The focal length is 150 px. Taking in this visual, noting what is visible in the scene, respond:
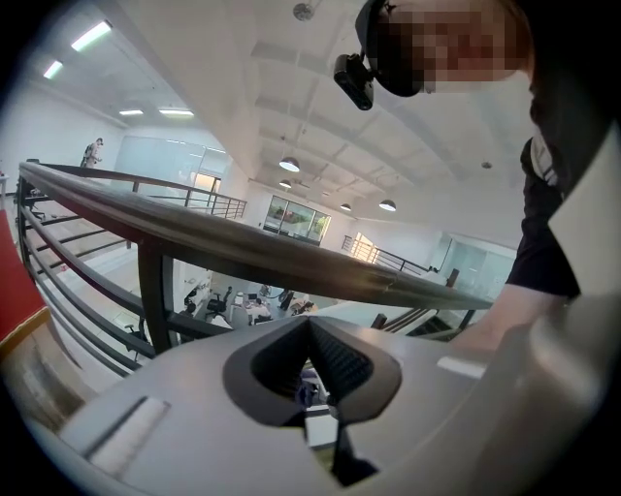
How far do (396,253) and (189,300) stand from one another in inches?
259.91

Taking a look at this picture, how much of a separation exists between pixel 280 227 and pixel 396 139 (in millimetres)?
6092

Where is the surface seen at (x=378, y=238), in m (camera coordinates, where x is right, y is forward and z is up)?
(2.858, 5.717, 0.408)

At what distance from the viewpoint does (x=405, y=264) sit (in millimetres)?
4347

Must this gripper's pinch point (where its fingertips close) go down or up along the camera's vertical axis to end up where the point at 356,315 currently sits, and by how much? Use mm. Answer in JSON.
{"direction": "down", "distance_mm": 1017}

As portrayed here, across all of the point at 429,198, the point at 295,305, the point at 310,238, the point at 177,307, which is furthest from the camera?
the point at 310,238

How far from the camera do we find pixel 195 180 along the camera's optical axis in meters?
3.69

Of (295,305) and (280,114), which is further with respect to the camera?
(295,305)

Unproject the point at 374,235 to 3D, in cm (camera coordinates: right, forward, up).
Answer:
(277.3, 600.4, 55.1)

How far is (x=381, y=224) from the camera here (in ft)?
18.74

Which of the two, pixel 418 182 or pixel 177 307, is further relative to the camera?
pixel 418 182

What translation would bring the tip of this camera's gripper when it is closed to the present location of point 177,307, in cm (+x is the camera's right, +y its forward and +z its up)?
(-299.4, 242.0, -128.2)

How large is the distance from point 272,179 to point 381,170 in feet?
15.92

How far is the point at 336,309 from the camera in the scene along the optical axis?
216.5cm

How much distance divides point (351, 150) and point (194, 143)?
4.91m

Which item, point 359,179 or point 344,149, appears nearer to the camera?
point 344,149

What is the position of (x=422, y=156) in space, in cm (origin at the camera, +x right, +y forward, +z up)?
(284.7, 280.8, 233.2)

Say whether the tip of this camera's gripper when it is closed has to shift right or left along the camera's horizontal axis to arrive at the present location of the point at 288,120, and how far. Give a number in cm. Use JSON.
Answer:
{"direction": "left", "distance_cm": 56.8}

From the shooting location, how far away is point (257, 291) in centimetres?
616.8

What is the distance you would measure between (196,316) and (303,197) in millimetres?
6519

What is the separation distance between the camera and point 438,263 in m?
4.18

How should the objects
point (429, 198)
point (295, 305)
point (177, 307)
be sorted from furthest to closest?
point (295, 305)
point (429, 198)
point (177, 307)

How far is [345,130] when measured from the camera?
3100mm

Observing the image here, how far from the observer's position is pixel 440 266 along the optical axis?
4.22m

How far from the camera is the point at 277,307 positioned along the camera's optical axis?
5429mm

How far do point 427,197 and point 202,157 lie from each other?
7005 millimetres

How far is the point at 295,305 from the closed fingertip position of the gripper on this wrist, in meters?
5.28
